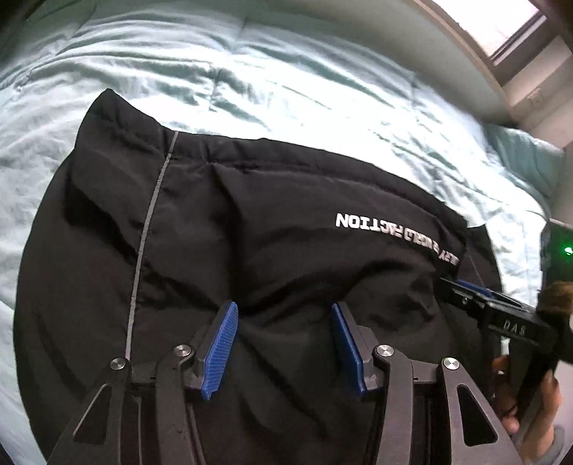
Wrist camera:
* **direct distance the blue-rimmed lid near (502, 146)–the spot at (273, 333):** Not visible.
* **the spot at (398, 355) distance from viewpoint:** 0.069 metres.
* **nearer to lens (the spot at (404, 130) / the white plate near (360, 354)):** Can't see any white plate.
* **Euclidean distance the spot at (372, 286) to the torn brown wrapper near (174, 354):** No torn brown wrapper in view.
